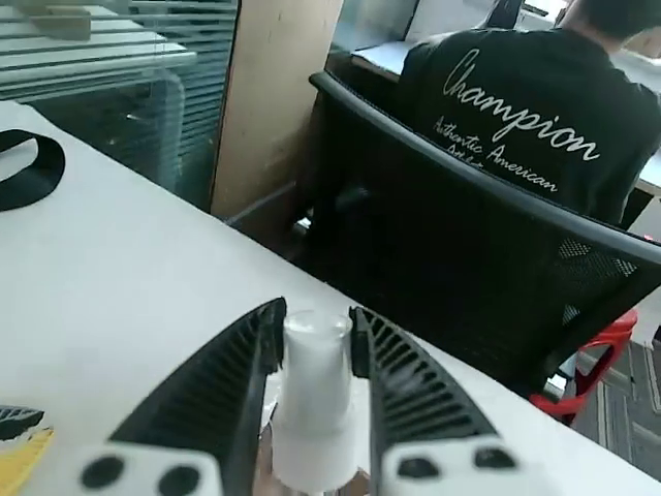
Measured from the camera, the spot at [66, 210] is 531 mm away.
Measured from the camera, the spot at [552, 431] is 488 mm away.
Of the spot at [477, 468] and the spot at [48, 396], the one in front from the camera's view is the spot at [477, 468].
